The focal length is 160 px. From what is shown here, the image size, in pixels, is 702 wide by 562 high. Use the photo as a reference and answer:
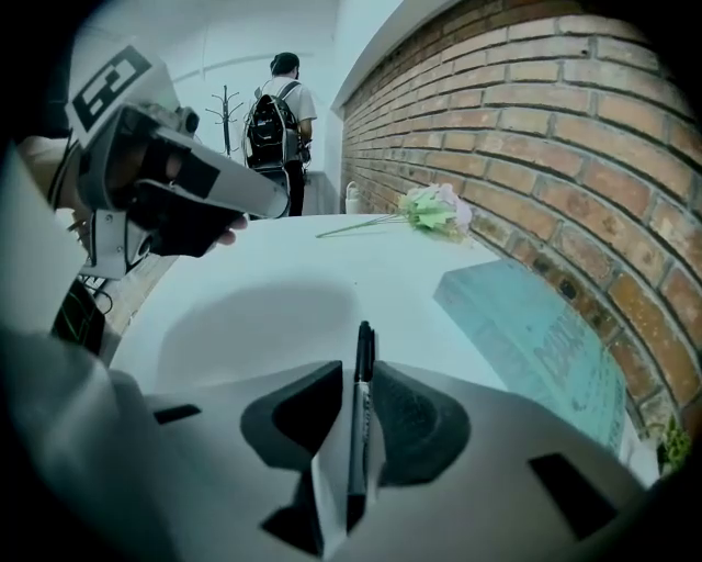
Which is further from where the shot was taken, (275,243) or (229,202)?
(275,243)

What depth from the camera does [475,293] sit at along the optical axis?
135 mm

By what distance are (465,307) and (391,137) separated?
826 millimetres

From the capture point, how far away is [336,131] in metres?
1.411

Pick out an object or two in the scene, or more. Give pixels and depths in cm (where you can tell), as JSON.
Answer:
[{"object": "marker", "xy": [361, 378], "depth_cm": 10.8}, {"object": "person", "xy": [306, 103]}]

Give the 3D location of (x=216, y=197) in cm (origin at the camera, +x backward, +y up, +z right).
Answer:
(-7.4, 4.9, -8.3)

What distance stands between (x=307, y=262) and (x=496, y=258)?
1.153ft

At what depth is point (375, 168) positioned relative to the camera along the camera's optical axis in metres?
0.813

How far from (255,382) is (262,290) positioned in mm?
99

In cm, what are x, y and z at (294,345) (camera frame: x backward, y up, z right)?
(-12.3, -5.3, -5.1)

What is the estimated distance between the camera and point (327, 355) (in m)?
0.119

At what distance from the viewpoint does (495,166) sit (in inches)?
9.61

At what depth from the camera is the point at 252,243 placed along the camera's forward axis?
0.246 metres

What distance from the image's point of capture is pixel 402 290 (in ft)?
0.599

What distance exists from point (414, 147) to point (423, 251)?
0.494 meters

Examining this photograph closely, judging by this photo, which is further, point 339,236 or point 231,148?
point 231,148

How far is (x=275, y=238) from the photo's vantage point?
26.0cm

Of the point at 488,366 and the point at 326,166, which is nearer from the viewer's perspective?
the point at 488,366
